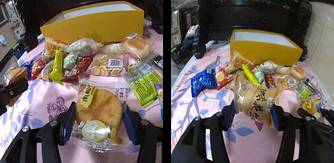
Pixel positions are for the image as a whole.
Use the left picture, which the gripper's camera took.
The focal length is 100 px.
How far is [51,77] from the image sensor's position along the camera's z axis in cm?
21.3

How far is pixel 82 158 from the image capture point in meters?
0.13

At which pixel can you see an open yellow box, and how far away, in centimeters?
(94, 23), 24.6 centimeters

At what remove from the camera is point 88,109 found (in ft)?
0.32

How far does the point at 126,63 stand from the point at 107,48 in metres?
0.08

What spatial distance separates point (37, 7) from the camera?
448 millimetres

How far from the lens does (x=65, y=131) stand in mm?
72

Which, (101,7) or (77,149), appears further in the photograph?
(101,7)

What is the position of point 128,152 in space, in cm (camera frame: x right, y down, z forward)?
(6.8, 11.4, 11.7)

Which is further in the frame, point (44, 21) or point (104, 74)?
point (44, 21)

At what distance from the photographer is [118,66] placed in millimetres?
200

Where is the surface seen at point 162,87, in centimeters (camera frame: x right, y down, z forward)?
(14.3, 1.2, 13.8)

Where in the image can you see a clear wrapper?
(99, 110)

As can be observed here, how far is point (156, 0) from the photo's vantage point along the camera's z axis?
0.22 metres

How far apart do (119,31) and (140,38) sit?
0.248 feet

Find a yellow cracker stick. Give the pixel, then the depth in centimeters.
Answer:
[56,67], 23.2 centimeters

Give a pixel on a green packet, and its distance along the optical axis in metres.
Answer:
(146, 89), 0.161 metres

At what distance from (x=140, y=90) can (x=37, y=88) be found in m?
0.27

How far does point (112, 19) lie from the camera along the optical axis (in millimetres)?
226

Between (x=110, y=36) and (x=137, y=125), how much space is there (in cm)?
26.9

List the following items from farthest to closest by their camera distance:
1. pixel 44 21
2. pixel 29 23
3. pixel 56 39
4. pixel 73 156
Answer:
pixel 44 21, pixel 29 23, pixel 56 39, pixel 73 156

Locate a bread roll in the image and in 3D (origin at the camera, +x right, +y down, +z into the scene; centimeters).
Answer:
(136,46), at (12.4, -8.1, 19.5)

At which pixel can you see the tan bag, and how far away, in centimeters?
(15, 74), 12.2 centimeters
